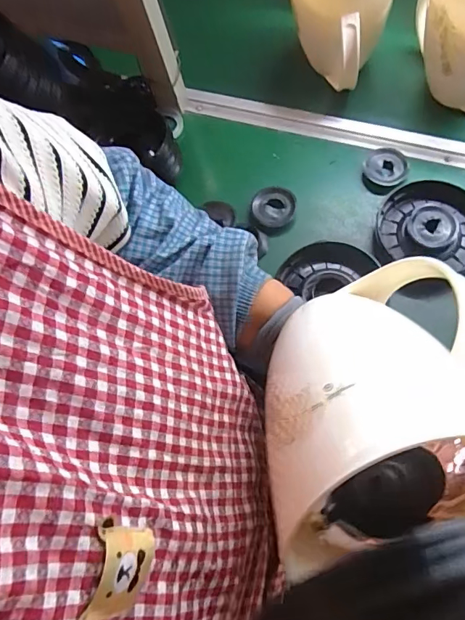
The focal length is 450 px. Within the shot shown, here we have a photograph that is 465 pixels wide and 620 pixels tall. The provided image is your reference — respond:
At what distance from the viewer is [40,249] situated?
0.226 meters

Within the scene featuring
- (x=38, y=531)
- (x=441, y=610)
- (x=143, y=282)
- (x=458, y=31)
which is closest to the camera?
(x=441, y=610)

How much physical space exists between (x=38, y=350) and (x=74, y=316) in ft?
0.091

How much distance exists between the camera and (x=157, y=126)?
0.639 metres

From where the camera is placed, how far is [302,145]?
64.0cm

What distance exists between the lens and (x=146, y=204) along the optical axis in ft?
1.277

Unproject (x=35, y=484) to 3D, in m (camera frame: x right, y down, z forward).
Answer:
(-0.075, 0.069, 0.187)

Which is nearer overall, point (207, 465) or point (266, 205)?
point (207, 465)

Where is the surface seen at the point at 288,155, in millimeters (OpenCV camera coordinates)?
(86, -220, 639)

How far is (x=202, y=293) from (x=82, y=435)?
0.410 feet

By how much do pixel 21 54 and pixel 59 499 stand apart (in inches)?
21.07

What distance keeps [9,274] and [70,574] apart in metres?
0.131

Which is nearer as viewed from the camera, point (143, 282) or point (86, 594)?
point (86, 594)

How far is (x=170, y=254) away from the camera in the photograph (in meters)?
0.388

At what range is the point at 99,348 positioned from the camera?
24.1 cm

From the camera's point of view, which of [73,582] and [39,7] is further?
[39,7]

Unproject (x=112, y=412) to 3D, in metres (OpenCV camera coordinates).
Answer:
(-0.058, 0.052, 0.236)

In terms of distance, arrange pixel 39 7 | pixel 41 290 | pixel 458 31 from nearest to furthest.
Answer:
pixel 41 290, pixel 458 31, pixel 39 7

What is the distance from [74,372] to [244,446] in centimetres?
14.7

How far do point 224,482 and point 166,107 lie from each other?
0.570 m

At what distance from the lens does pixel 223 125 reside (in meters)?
0.668

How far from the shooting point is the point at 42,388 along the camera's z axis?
21.6cm

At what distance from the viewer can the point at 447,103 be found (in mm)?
611
